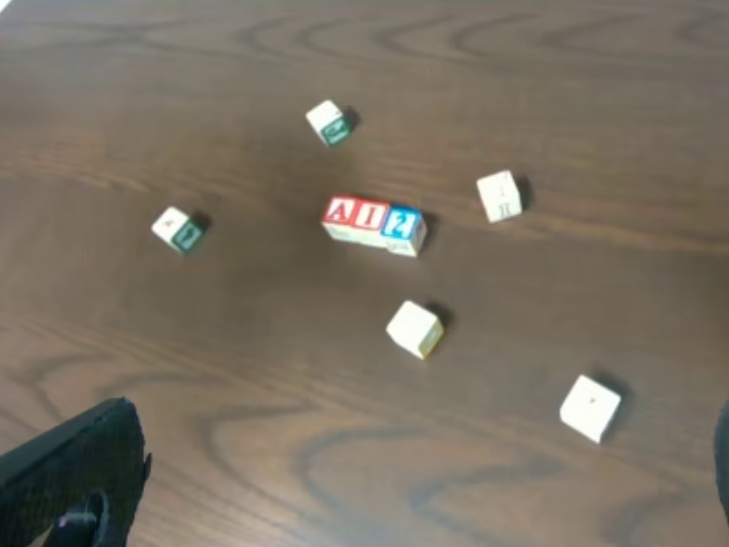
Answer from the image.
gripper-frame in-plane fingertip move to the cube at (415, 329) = 6 mm to the left, 195 mm down
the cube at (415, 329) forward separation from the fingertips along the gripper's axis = 317 mm
